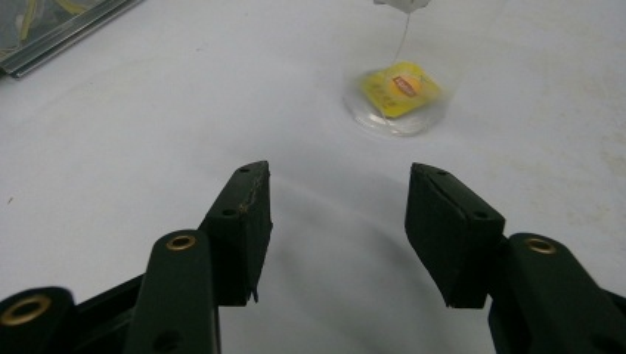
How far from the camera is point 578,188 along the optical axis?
125 mm

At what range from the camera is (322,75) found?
0.167 meters

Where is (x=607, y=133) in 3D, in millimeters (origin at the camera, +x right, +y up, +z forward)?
(129, 19, 140)

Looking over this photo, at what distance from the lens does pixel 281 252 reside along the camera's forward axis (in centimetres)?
11.4

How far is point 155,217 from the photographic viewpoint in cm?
12.3

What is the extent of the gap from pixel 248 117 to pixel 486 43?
138 millimetres

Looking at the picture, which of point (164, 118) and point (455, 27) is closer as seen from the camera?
point (164, 118)

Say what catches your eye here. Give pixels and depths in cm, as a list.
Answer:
- cup (399, 92): 15.7 cm

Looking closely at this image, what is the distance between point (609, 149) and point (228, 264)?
16.1 centimetres

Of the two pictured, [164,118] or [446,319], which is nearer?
[446,319]

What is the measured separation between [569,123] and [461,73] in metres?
0.053

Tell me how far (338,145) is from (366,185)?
2.3cm

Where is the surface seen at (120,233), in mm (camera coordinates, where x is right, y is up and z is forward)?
(-72, -21, 120)

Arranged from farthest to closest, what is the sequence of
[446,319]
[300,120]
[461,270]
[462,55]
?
[462,55]
[300,120]
[446,319]
[461,270]

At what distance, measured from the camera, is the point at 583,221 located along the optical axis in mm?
117

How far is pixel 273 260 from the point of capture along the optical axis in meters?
0.113

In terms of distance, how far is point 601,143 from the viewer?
137 millimetres

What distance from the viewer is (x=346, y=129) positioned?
146 mm
